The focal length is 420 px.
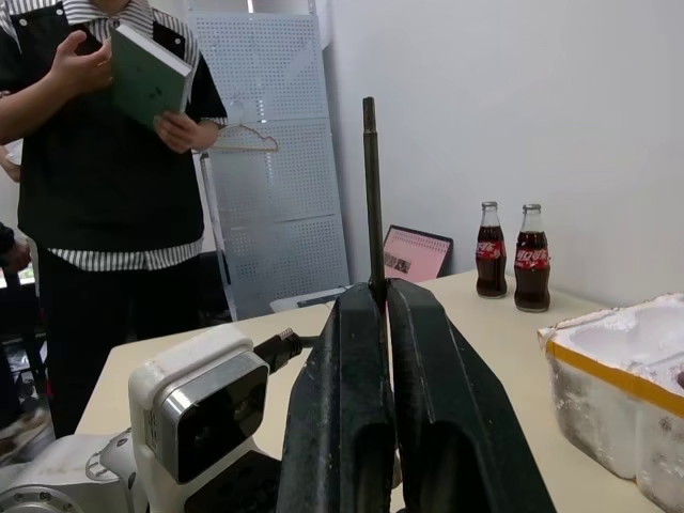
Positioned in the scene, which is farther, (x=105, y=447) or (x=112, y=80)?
(x=112, y=80)

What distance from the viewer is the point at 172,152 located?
91.7 cm

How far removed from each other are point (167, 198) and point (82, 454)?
2.562ft

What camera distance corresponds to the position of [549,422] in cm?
41.6

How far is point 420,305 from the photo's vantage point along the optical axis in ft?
0.26

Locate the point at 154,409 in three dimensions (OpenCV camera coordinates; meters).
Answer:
(-0.061, 0.051, 0.140)

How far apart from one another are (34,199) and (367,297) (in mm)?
1007

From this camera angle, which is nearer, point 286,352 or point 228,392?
point 228,392

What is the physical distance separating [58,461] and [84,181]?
2.608 feet

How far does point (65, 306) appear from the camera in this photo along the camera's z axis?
88.8 cm

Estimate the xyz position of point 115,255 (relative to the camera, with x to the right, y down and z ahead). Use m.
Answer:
(-0.471, -0.002, 0.893)

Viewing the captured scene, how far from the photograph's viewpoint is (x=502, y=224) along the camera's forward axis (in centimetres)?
85.0

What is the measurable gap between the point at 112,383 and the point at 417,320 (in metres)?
0.67

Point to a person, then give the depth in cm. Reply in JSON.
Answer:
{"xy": [108, 160], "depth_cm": 86.2}

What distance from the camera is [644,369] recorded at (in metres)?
0.31

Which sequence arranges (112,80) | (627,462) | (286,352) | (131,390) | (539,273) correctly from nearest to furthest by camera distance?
(131,390) → (286,352) → (627,462) → (539,273) → (112,80)

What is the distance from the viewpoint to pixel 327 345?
0.07 metres

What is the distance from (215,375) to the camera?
149 millimetres
